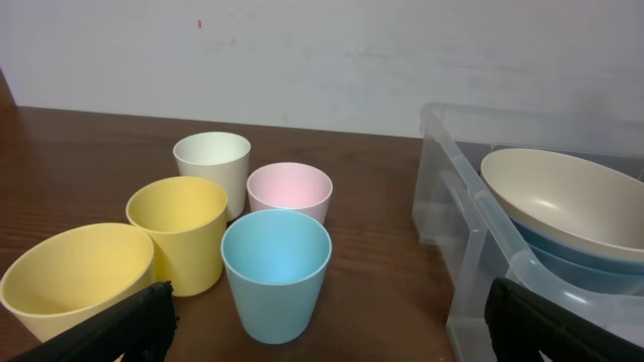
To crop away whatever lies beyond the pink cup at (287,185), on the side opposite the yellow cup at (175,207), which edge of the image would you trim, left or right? right
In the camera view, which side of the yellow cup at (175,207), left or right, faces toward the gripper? right
